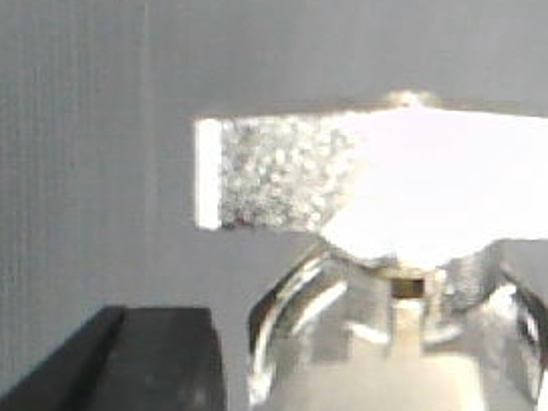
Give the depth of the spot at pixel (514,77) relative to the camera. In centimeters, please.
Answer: 28.4 centimeters
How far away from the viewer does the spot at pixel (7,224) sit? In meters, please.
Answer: 0.292 meters
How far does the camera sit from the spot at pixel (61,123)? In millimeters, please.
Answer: 292 millimeters
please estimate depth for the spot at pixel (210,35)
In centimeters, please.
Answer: 29.1 centimeters
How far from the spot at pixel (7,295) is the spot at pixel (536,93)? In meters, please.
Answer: 0.159 meters
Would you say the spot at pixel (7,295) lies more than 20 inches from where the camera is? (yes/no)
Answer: no
